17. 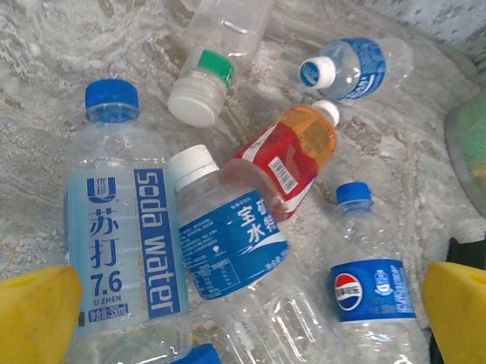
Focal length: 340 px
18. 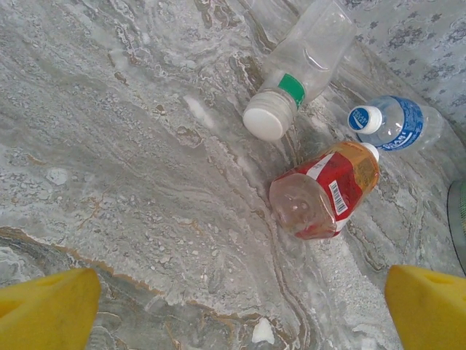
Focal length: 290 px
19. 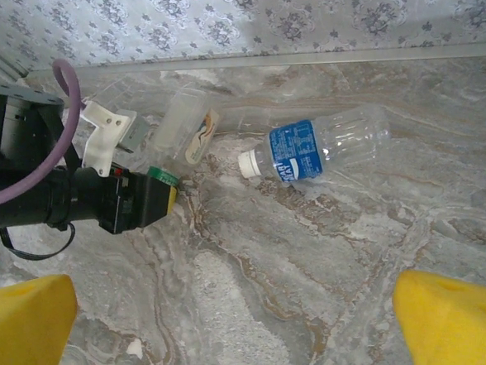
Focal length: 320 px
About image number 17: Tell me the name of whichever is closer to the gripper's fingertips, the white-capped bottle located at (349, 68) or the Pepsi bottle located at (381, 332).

The Pepsi bottle

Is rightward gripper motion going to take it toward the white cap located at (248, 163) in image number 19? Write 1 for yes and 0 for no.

1

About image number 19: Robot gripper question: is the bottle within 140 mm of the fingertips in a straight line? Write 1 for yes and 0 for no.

0

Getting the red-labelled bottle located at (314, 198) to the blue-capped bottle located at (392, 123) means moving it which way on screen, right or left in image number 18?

Right

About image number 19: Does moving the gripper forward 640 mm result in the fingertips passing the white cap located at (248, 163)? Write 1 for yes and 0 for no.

1

